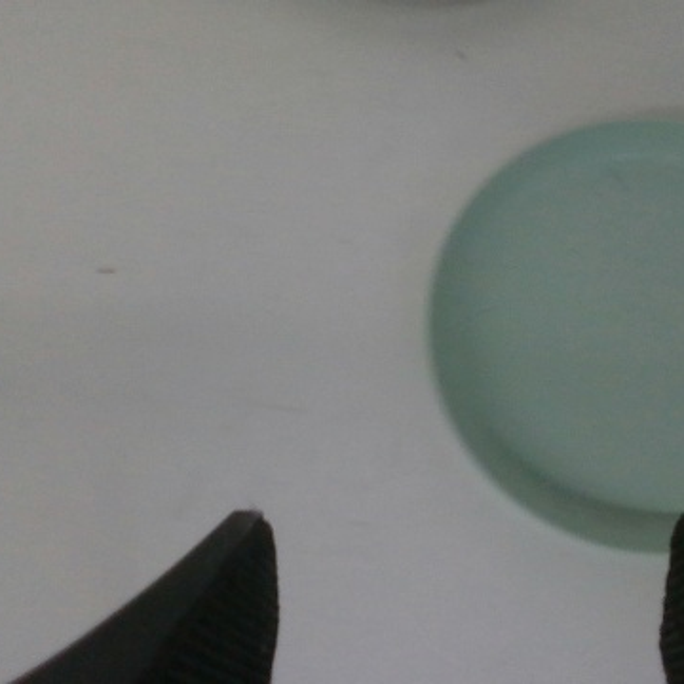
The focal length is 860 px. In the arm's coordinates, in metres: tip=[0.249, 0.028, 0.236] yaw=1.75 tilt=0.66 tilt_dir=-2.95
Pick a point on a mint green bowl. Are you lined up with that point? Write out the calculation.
Mint green bowl: at (654, 333)
Where the gripper would land if lowered vertically: (450, 596)
Error right in the picture ≈ 0.088 m
Error up in the picture ≈ 0.110 m
Picture right, in the arm's axes = (cos(yaw), sin(yaw)) = (cos(1.75), sin(1.75)) = (-0.178, 0.984)
Picture up, in the arm's axes = (-sin(yaw), cos(yaw)) = (-0.984, -0.178)
Move = error right * picture right + error up * picture up = 0.088 * (-0.178, 0.984) + 0.110 * (-0.984, -0.178) = (-0.124, 0.067) m
Goal = tip + move = (0.249, 0.028) + (-0.124, 0.067) = (0.125, 0.095) m
Distance to move = sqrt((-0.124)^2 + 0.067^2) = 0.141 m
Lined up (within 0.02 m)? 0.141 >= 0.02, so no
